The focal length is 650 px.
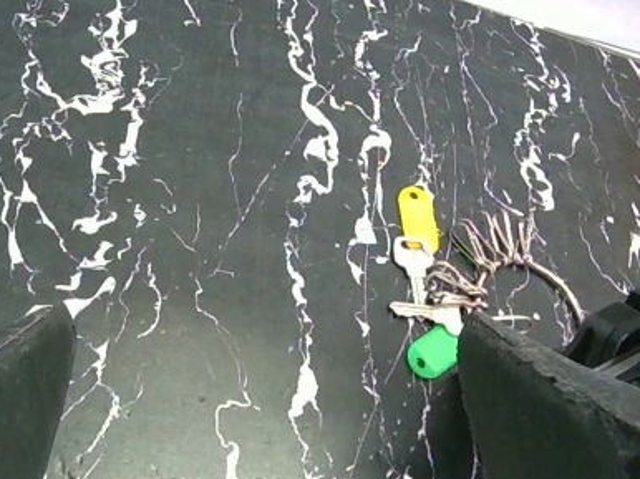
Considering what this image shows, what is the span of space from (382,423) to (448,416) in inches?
1.62

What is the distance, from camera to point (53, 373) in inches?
5.19

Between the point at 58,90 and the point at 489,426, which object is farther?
the point at 58,90

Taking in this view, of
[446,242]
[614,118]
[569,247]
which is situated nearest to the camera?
[446,242]

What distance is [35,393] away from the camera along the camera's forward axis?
0.122 metres

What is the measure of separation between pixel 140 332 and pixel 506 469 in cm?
22.1

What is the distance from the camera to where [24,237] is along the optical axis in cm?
30.4

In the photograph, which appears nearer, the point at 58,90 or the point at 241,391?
the point at 241,391

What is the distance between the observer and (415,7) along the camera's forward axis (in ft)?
1.723

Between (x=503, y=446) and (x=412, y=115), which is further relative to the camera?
(x=412, y=115)

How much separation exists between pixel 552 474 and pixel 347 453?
0.755ft

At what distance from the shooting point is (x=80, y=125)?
348mm

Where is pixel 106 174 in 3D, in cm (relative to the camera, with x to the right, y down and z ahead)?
(-11.4, -3.5, 33.9)

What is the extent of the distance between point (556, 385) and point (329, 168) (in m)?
0.313

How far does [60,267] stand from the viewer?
30.5 cm

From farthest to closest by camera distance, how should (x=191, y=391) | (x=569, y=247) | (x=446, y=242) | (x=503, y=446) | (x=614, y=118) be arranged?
1. (x=614, y=118)
2. (x=569, y=247)
3. (x=446, y=242)
4. (x=191, y=391)
5. (x=503, y=446)

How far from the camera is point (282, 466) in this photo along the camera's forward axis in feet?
0.992

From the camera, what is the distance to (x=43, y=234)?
1.014ft

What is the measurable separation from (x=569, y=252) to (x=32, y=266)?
1.126 ft

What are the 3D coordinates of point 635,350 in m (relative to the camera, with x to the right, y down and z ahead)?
(0.120, 0.042, 0.255)

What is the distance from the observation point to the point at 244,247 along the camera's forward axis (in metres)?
0.352

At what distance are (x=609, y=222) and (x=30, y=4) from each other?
0.419 m

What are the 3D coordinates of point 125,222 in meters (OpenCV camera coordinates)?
(-0.101, -0.009, 0.330)
